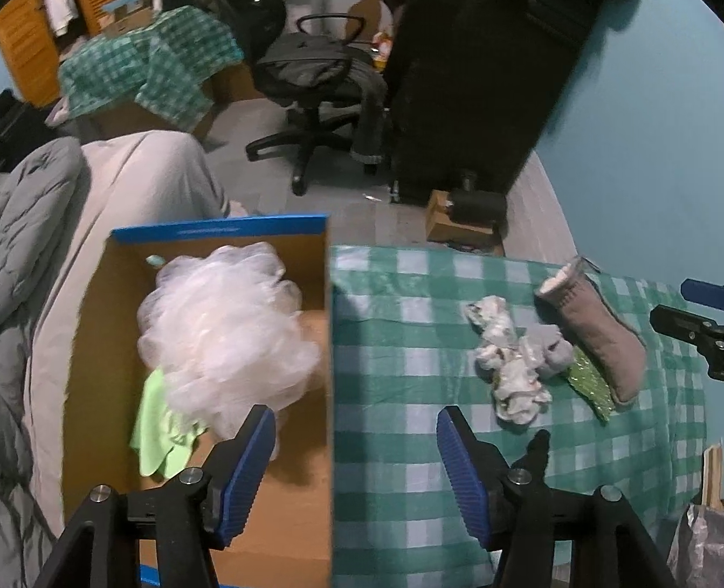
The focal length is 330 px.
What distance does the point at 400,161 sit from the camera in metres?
1.133

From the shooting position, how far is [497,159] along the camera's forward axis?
1068 millimetres

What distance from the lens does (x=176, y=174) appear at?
0.863 metres

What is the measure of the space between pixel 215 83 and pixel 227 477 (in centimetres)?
212.6

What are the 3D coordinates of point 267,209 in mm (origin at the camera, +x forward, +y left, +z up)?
(1303, 386, 353)

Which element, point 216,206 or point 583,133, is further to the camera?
point 216,206

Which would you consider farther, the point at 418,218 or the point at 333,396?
the point at 418,218

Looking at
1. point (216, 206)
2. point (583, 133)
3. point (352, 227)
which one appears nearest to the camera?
point (583, 133)

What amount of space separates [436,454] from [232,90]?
6.883 feet

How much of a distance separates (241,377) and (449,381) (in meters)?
0.218

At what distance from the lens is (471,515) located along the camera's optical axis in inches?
2.73

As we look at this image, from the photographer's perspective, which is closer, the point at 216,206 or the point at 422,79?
the point at 422,79

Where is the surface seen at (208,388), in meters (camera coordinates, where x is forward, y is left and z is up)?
(0.206, 0.107, -0.064)

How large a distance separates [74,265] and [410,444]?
2.966 feet

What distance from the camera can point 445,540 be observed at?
10.03 inches

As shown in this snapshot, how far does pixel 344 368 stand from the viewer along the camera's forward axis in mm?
331

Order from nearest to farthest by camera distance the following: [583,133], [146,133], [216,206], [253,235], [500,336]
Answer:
[253,235] < [500,336] < [583,133] < [146,133] < [216,206]

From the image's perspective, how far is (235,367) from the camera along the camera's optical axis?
20.4 cm

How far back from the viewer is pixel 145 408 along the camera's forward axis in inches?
10.60

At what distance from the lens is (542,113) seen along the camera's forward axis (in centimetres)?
84.8

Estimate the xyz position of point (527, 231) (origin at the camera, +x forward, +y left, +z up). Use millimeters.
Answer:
(1084, -599, 238)

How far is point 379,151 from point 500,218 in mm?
536

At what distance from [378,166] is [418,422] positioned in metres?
1.340
